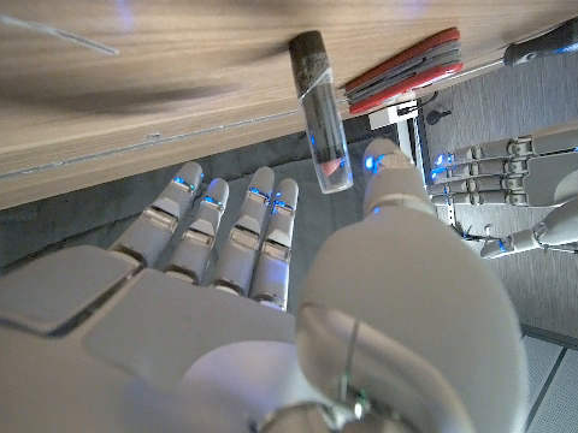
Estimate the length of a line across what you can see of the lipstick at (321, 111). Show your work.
Real span ~ 1.8 cm
Opposite edges: (305, 115), (338, 108)
Span in the image = sqrt((338 - 305)**2 + (115 - 108)**2) = 34 px
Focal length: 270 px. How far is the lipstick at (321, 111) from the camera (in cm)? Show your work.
Distance from the camera = focal length * real span / span in the image = 270 * 1.8 / 34 = 14.3 cm
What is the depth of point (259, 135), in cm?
49.9
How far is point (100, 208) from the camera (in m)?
0.54
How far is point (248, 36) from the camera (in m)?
0.12
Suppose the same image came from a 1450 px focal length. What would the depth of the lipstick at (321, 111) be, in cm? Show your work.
Distance from the camera = focal length * real span / span in the image = 1450 * 1.8 / 34 = 76.8 cm
